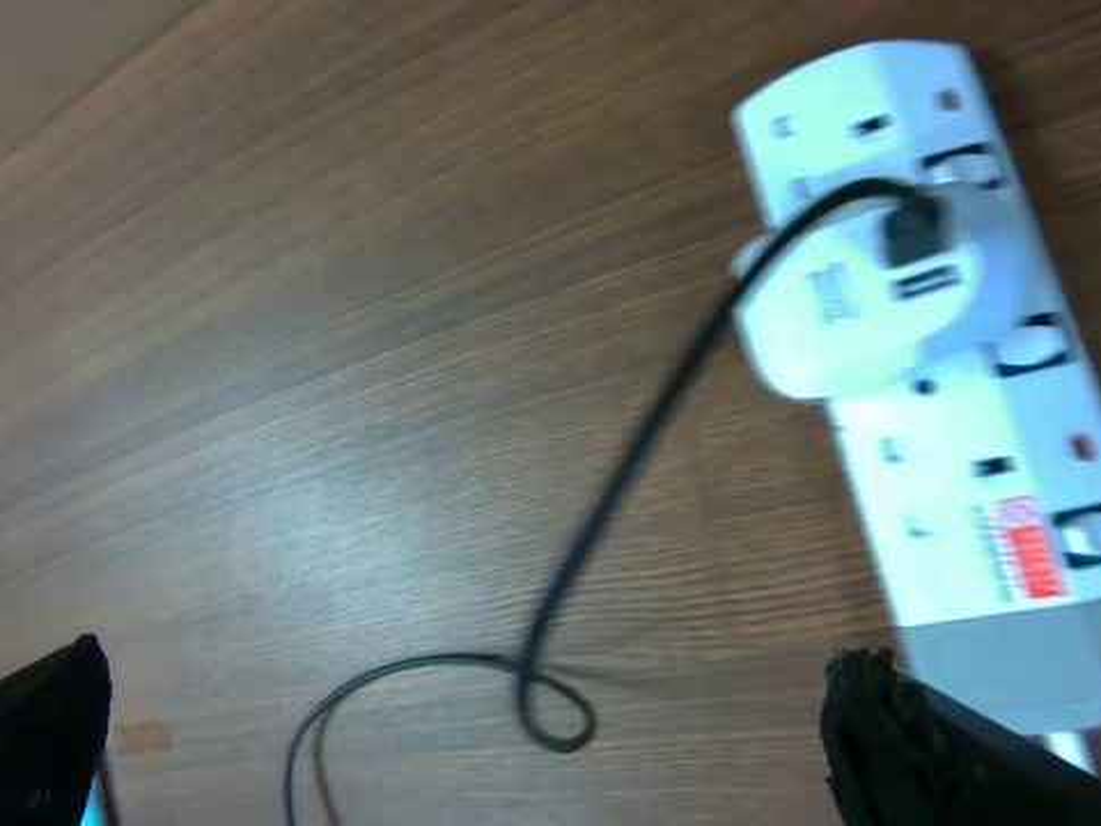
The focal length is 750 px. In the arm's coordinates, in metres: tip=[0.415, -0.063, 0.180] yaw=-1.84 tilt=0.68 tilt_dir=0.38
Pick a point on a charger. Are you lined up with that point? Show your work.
Charger: pixel (895, 287)
Where the gripper would land if it went straight down: (704, 557)
Gap right in the picture ≈ 0.059 m
Gap up in the picture ≈ 0.078 m
Picture right, in the arm's axes = (cos(yaw), sin(yaw)) = (cos(-1.84), sin(-1.84)) = (-0.266, -0.964)
Picture up, in the arm's axes = (-sin(yaw), cos(yaw)) = (0.964, -0.266)
Move = gap right × picture right + gap up × picture up = 0.059 × (-0.266, -0.964) + 0.078 × (0.964, -0.266) = (0.059, -0.078) m
Target = tip + move = (0.415, -0.063) + (0.059, -0.078) = (0.474, -0.141) m
Distance to move = √(0.059² + (-0.078)²) = 0.098 m
Lined up (within 0.02 m)? 0.098 ≥ 0.02, so no
